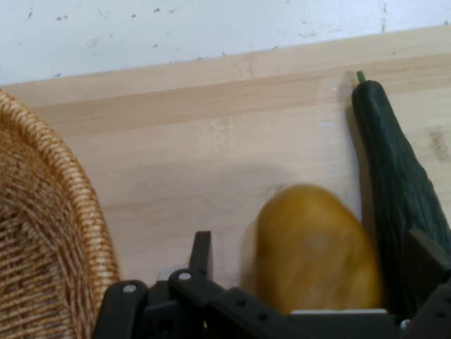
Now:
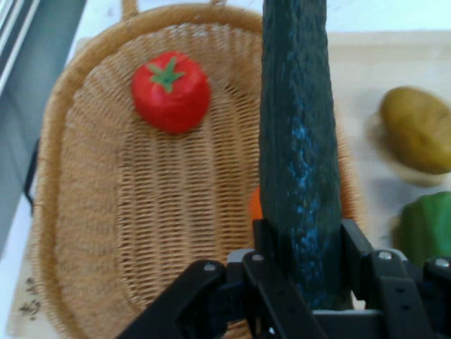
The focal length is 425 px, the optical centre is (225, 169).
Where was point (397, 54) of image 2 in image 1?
[272, 99]
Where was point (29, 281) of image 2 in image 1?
out of view
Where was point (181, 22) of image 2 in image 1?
out of view
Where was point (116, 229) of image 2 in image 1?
out of view
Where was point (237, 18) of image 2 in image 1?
out of view
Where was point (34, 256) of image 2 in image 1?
out of view
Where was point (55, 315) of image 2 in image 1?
out of view
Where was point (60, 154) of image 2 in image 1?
out of view
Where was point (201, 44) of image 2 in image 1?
out of view
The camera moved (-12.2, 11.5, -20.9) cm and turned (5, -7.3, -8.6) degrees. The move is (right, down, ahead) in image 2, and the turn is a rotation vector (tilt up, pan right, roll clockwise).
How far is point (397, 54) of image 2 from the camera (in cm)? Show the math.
In image 1: (272, 99)
Lens distortion: small
Without the rotation = (272, 99) rotated by (-5, 7.3, 8.6) degrees = (334, 147)
Shift in y = 147 - 54 = 93 px
Pixels from centre = 147 - 169 = -22 px
Depth = (focal length × move down - pixels from centre × move ahead) / shift = (425 × 11.5 - (-22) × (-20.9)) / 93 = (4887.5 - 459.8) / 93 = 4427.7 / 93 = 47.6 cm
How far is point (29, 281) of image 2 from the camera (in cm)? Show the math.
In image 1: out of view, so can't triangulate
Depth ≈ 39.7 cm
